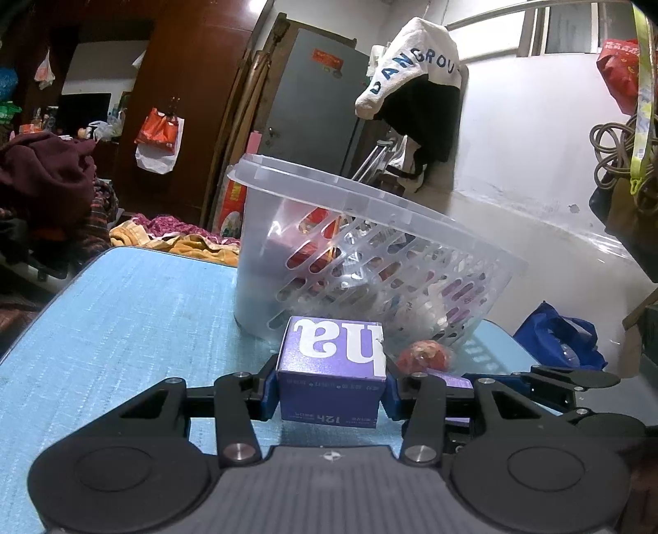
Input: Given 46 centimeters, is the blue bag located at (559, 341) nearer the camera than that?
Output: Nope
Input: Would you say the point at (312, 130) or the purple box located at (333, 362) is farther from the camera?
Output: The point at (312, 130)
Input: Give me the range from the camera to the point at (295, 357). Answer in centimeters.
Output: 12.6 centimeters
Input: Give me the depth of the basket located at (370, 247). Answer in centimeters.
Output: 21.1 centimeters
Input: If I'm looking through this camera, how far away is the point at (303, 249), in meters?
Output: 0.203 meters
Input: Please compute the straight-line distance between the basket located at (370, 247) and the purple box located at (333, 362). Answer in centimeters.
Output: 10.8 centimeters
